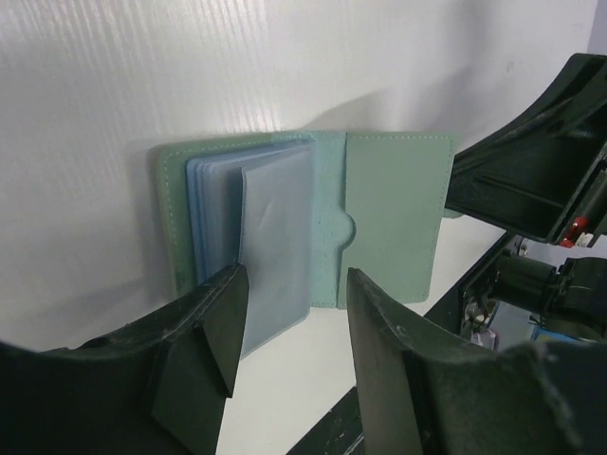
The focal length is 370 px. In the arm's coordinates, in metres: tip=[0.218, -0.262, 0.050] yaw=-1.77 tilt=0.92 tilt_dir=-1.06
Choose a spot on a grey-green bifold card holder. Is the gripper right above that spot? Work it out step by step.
Grey-green bifold card holder: pixel (380, 182)
Going straight down, the gripper lands at: (260, 254)
Error right in the image: about 0.065 m
Error up in the image: about 0.024 m
Image right, in the arm's axes = (cos(yaw), sin(yaw)) = (cos(-1.77), sin(-1.77)) = (-0.198, -0.980)
Image up, in the arm's axes = (-sin(yaw), cos(yaw)) = (0.980, -0.198)
Move = error right * image right + error up * image up = 0.065 * (-0.198, -0.980) + 0.024 * (0.980, -0.198) = (0.011, -0.068) m
Goal = tip + move = (0.218, -0.262) + (0.011, -0.068) = (0.229, -0.330) m
Distance to move = sqrt(0.011^2 + (-0.068)^2) = 0.069 m
Lined up (within 0.02 m)? 0.069 >= 0.02, so no
